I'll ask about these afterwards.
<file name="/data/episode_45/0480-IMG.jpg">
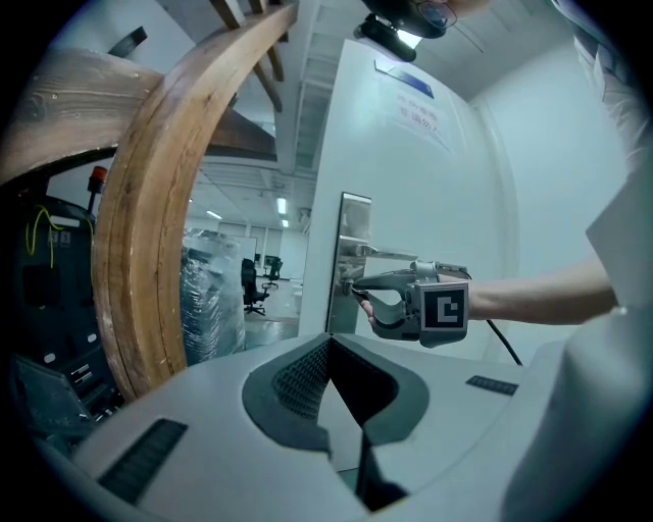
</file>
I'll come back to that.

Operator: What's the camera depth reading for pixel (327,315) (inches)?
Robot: 12.1
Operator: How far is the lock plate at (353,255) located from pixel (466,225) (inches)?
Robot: 16.5
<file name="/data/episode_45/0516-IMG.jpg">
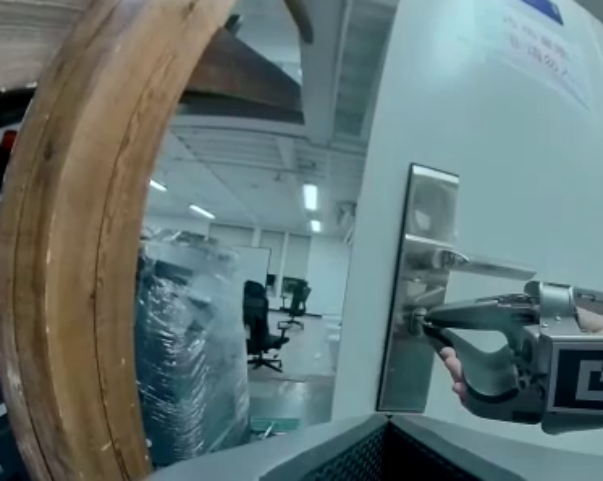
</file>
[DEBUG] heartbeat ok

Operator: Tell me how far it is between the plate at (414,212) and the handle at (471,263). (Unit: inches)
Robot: 3.6
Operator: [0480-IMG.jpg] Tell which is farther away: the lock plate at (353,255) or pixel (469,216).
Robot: pixel (469,216)
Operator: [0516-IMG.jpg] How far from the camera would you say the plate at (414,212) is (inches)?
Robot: 10.3
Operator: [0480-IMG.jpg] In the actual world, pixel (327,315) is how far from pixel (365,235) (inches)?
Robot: 7.3
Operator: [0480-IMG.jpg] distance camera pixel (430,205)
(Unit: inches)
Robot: 14.1
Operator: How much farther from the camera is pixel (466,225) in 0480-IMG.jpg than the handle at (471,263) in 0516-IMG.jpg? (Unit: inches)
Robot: 7.9
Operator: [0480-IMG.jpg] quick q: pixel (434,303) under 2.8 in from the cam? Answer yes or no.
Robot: no
